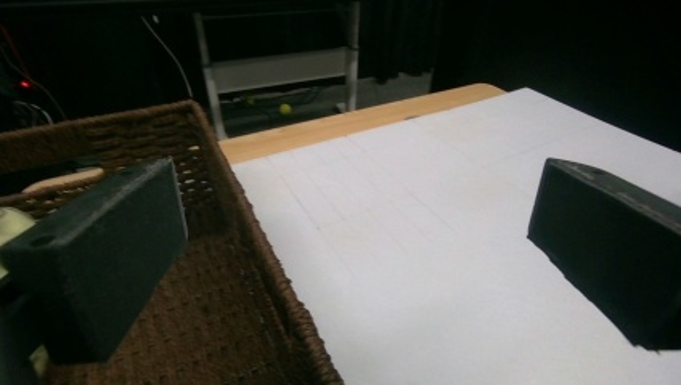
Q1. How far away from the viewer does the white sheet seen at (x=418, y=233) sit?
A1. ~35 cm

Q2. camera to point (x=121, y=47) distance pls
A2. ~134 cm

Q3. Calculate the distance from the white sheet seen at (x=418, y=233) to point (x=448, y=162).
A3. ~15 cm

Q4. Please report the distance between the lens and point (x=318, y=45).
A4. ~176 cm

Q5. Estimate the real-world distance between point (x=169, y=355) and point (x=121, y=47).
A5. ~148 cm

